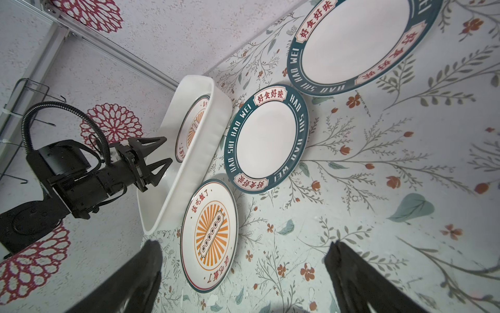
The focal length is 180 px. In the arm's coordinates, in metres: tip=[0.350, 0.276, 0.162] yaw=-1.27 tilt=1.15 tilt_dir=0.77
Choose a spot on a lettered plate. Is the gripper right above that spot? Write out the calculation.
Lettered plate: at (355, 37)
Where the gripper would land: (343, 250)
Offset right in the image ≈ 0.080 m
Offset up in the image ≈ 0.238 m
Image right, in the arm's axes = (cos(yaw), sin(yaw)) = (cos(-1.27), sin(-1.27)) = (0.296, -0.955)
Image up, in the arm's axes = (-sin(yaw), cos(yaw)) = (0.955, 0.296)
Move = offset right × image right + offset up × image up = 0.080 × (0.296, -0.955) + 0.238 × (0.955, 0.296) = (0.251, -0.006) m
New position = tip + move = (0.350, 0.276) + (0.251, -0.006) = (0.601, 0.270) m
Length of the move = √(0.251² + (-0.006)²) = 0.251 m
Lined up (within 0.02 m)? 0.251 ≥ 0.02, so no
